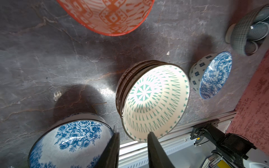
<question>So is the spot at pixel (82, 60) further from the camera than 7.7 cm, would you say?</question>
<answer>Yes</answer>
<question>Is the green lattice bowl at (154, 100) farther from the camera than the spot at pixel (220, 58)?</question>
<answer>No</answer>
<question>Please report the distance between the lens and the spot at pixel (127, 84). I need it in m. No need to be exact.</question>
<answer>0.12</answer>
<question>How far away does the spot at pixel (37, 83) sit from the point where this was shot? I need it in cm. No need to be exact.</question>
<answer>14</answer>
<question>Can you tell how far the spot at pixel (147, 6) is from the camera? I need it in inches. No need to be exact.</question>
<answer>5</answer>
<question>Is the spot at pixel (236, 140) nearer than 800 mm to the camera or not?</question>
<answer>Yes</answer>
